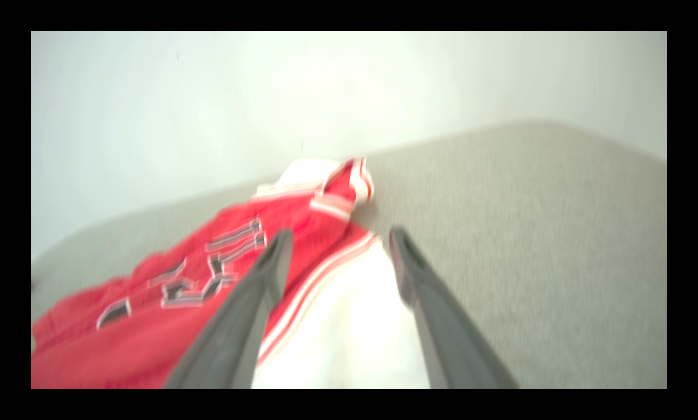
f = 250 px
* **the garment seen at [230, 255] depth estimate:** 235 millimeters
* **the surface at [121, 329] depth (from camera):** 185 millimeters
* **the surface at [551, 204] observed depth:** 216 millimeters
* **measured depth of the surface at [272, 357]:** 162 millimeters
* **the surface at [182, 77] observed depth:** 506 millimeters
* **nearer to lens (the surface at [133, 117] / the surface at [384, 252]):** the surface at [384, 252]
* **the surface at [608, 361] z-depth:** 125 millimeters
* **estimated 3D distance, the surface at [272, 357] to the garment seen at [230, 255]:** 115 millimeters
